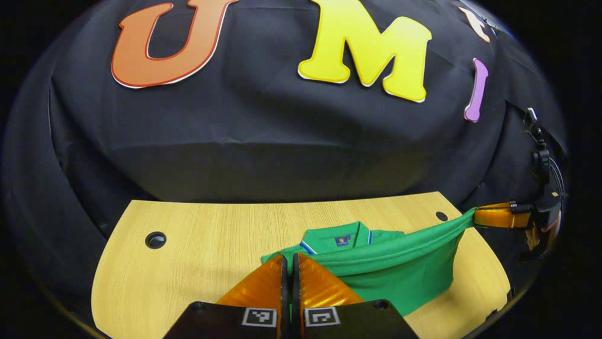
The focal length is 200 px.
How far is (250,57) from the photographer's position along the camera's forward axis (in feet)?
0.968

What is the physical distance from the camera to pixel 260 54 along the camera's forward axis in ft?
0.971

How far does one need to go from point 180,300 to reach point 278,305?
0.282 m

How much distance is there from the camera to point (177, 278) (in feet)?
0.772

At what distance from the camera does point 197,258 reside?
29.1 centimetres

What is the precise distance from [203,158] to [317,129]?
253 mm

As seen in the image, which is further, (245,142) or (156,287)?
(245,142)

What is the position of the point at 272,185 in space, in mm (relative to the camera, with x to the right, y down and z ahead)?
(-69, 44, 454)

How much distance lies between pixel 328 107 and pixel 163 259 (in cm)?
48.8

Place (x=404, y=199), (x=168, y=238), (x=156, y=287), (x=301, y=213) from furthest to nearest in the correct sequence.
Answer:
1. (x=404, y=199)
2. (x=301, y=213)
3. (x=168, y=238)
4. (x=156, y=287)

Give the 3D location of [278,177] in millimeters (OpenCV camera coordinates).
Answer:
(-52, 22, 445)

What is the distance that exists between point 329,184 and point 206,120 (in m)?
0.341

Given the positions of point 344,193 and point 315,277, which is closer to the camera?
point 315,277

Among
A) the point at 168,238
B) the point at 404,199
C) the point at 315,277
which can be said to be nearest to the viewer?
the point at 315,277

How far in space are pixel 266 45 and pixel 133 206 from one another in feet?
1.810

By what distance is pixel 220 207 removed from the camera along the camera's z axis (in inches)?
17.27

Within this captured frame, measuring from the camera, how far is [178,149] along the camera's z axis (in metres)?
0.345

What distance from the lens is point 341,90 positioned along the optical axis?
1.196 feet

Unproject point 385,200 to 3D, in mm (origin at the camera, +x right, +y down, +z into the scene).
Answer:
(264, 107, 549)

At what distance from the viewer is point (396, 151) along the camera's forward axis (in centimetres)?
47.2

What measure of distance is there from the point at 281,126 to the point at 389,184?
14.78 inches

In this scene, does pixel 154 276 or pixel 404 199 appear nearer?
pixel 154 276

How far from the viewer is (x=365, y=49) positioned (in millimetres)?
319
